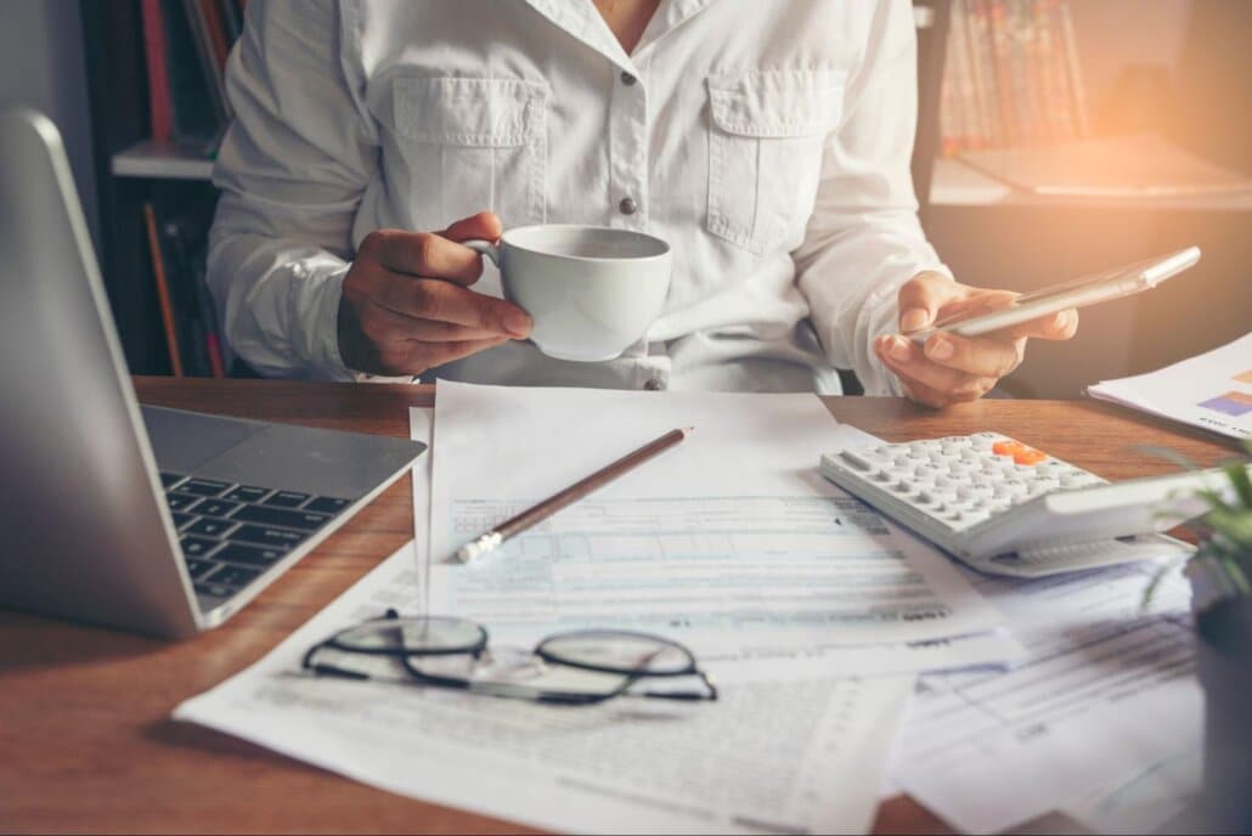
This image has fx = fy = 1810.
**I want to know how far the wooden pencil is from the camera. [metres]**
0.773

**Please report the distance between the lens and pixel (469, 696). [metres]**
0.636

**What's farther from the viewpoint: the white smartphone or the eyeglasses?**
white smartphone

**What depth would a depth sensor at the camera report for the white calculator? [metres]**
0.722

